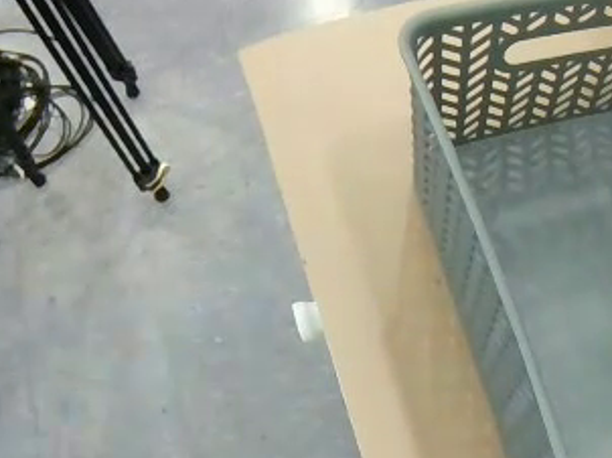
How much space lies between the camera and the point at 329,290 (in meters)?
0.444

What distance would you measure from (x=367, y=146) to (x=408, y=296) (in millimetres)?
110

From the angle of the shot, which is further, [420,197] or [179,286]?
[179,286]

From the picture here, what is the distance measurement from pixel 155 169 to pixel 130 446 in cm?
54.2

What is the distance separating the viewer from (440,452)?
0.393 meters

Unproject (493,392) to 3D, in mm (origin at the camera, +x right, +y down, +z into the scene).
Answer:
(104, 89, 389)

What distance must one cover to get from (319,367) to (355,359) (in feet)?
3.007

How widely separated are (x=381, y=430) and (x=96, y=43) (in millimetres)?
1256

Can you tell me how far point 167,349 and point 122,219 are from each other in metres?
0.311

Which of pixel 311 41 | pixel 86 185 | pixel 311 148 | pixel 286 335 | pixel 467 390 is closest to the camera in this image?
pixel 467 390

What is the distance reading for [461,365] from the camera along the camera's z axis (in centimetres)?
41.6

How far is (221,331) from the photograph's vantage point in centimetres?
137.4

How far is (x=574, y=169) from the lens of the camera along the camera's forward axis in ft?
1.519

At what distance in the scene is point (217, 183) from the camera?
1.521 metres

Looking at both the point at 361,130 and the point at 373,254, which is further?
the point at 361,130

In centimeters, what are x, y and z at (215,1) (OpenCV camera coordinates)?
(-22.2, -57.2, 176.5)

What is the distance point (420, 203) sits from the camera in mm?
467

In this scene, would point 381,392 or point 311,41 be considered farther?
point 311,41

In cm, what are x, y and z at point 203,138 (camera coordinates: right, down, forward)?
(-22.1, -19.9, 157.8)

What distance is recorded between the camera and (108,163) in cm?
157.8

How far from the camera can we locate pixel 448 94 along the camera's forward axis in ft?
1.404

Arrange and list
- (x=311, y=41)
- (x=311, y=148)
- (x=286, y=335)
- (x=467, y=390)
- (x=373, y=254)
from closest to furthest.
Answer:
(x=467, y=390), (x=373, y=254), (x=311, y=148), (x=311, y=41), (x=286, y=335)

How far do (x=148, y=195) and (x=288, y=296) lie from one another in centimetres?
38.6
